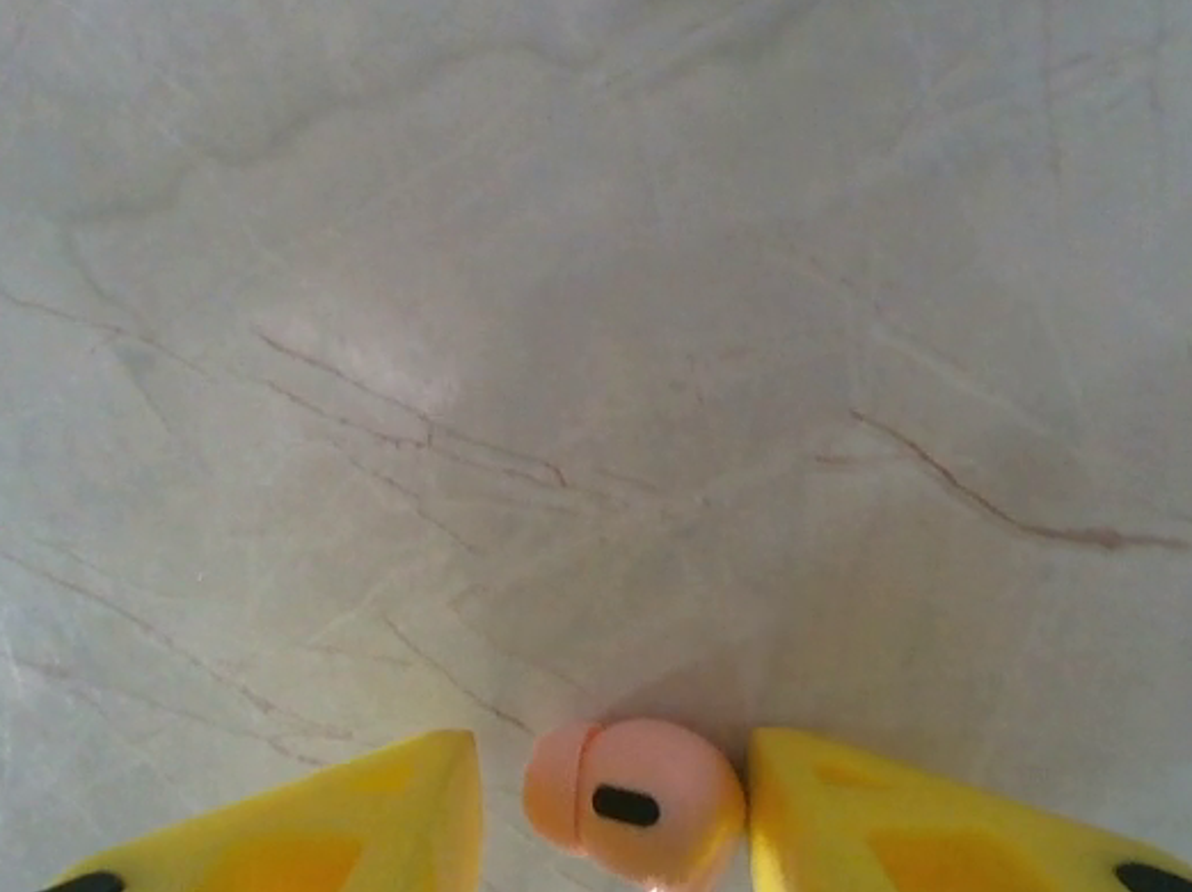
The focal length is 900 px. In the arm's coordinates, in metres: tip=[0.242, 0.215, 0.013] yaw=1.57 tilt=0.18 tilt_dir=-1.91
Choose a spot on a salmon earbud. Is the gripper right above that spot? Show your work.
Salmon earbud: pixel (634, 794)
Where the gripper would land: (610, 776)
Offset right in the picture ≈ 0.003 m
Offset up in the picture ≈ 0.002 m
Picture right, in the arm's axes = (cos(yaw), sin(yaw)) = (cos(1.57), sin(1.57)) = (0.001, 1.000)
Picture up, in the arm's axes = (-sin(yaw), cos(yaw)) = (-1.000, 0.001)
Move = offset right × picture right + offset up × picture up = 0.003 × (0.001, 1.000) + 0.002 × (-1.000, 0.001) = (-0.002, 0.003) m
New position = tip + move = (0.242, 0.215) + (-0.002, 0.003) = (0.240, 0.218) m
Distance to move = √((-0.002)² + 0.003²) = 0.004 m
Lined up (within 0.02 m)? 0.004 < 0.02, so yes
